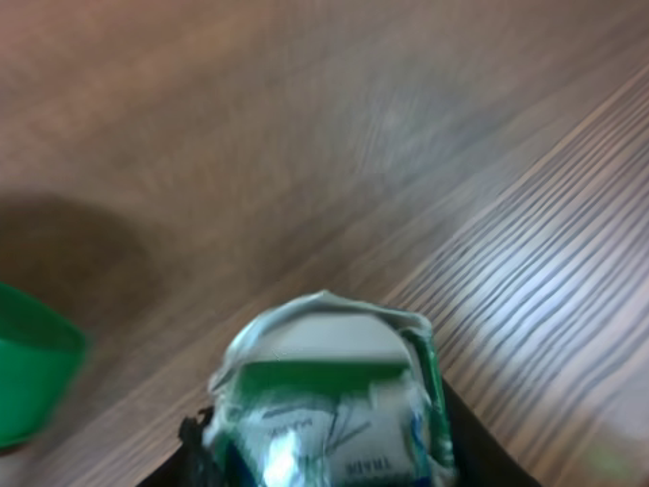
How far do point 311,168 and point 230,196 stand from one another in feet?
0.122

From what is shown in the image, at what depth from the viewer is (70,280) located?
157mm

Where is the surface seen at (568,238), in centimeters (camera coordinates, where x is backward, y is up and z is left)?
(-24.7, 0.3, -14.2)

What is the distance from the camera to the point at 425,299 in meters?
0.209

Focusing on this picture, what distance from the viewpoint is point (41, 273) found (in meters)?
0.154

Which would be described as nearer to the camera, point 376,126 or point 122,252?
point 122,252

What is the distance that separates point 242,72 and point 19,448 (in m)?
0.157

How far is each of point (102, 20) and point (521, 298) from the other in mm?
229

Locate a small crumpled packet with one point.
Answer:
[323,386]

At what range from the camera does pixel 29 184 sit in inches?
6.06

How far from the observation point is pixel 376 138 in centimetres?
20.3

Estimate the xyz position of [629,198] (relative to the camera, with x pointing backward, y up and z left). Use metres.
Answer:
(-0.269, 0.029, -0.195)

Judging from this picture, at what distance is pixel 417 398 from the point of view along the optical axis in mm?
75

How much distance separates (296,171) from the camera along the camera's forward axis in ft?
0.618

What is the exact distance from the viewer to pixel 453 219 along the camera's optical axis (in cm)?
21.7

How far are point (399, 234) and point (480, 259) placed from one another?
50 millimetres

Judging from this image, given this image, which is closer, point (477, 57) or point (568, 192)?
point (477, 57)

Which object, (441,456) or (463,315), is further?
(463,315)
